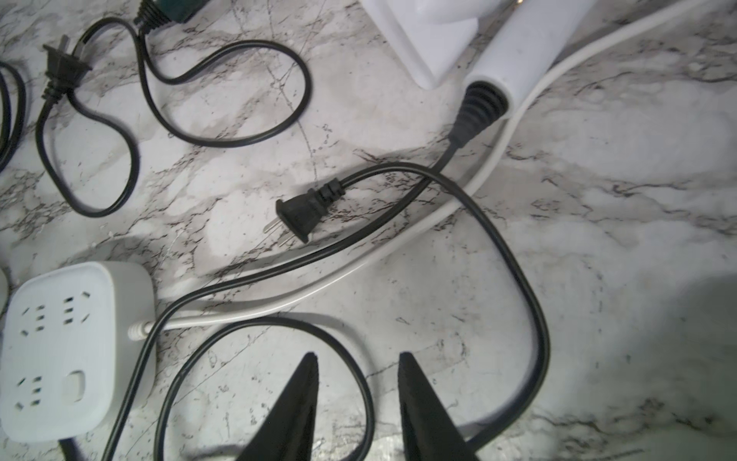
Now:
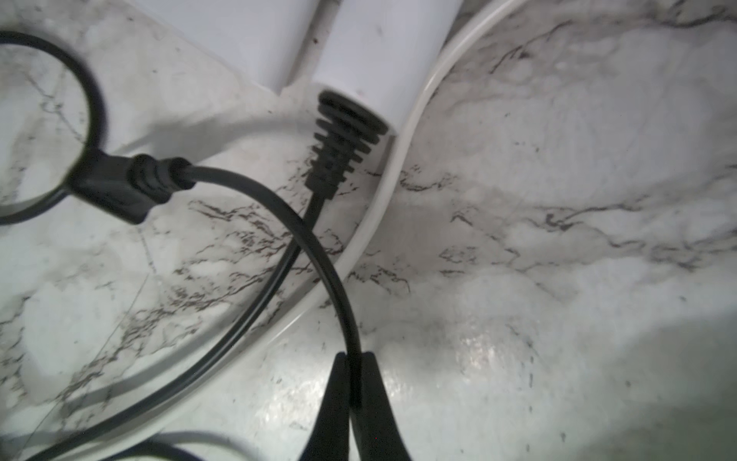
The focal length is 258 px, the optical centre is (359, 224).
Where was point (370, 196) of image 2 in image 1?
[484, 158]
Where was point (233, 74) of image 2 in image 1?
[401, 80]
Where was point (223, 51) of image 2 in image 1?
[424, 56]
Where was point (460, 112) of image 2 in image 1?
[553, 115]
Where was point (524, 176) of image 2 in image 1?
[597, 159]
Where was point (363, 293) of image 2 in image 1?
[470, 223]
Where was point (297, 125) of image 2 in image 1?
[439, 111]
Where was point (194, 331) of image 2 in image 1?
[336, 236]
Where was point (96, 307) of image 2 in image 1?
[266, 211]
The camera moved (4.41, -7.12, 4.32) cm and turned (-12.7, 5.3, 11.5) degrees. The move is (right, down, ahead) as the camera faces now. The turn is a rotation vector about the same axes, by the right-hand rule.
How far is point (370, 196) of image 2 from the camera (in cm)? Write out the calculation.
In image 1: (484, 158)
Lens distortion: small
Corrected for the turn = (484, 158) rotated by (12.7, -5.3, -11.5) degrees = (444, 73)
Parallax in y = 73 − 196 = -123 px
Pixels from centre = 73 − 224 = -151 px
Depth = (focal length × move down − pixels from centre × move ahead) ÷ parallax = (258 × (-7.12) − (-151) × 4.32) ÷ (-123) = (-1836.96 − (-652.32)) ÷ (-123) = -1184.64 ÷ (-123) = 9.6 cm
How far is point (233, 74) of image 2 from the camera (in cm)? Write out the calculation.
In image 1: (401, 80)
Lens distortion: small, but non-square pixels can throw off triangulation
Depth by eye ≈ 10.9 cm
